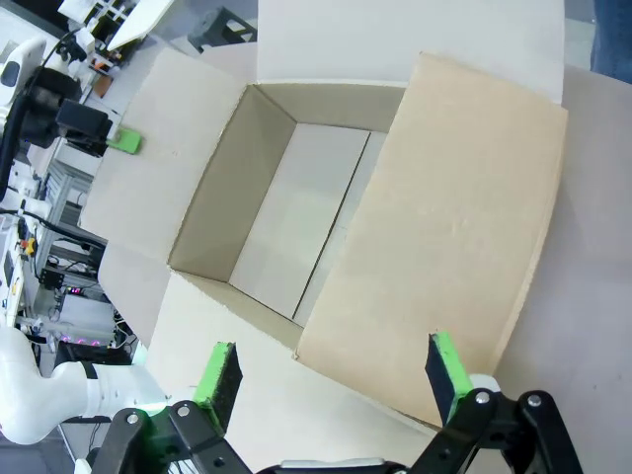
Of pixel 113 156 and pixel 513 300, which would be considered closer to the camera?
pixel 513 300

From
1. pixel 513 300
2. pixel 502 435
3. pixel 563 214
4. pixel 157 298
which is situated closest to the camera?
pixel 502 435

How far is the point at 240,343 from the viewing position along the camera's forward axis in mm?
316

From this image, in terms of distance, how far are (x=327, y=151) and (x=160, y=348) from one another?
317 millimetres

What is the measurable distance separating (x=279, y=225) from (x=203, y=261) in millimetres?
107

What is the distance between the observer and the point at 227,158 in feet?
1.36

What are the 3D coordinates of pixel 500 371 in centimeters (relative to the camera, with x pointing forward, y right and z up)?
(28.0, 16.5, -11.4)

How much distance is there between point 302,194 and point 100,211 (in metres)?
0.25

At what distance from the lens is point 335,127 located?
44.6cm

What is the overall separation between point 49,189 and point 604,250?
7.449 ft

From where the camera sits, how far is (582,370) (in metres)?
0.24

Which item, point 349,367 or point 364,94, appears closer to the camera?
point 349,367

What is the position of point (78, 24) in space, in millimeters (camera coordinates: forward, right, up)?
(2886, -2762, 2567)

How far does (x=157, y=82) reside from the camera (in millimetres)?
355

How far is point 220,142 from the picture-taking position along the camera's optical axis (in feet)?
1.32

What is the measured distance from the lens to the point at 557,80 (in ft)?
0.69

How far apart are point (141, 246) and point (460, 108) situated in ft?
1.17

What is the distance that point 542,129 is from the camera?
20.5 centimetres

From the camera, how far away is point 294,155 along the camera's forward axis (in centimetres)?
47.1

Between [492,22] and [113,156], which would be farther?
[113,156]

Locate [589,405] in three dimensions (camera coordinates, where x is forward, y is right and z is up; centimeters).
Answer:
(22.6, 23.9, -14.0)

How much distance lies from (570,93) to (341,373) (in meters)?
0.37

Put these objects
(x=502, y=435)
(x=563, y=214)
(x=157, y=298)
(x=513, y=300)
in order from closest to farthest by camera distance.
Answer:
(x=502, y=435), (x=513, y=300), (x=563, y=214), (x=157, y=298)
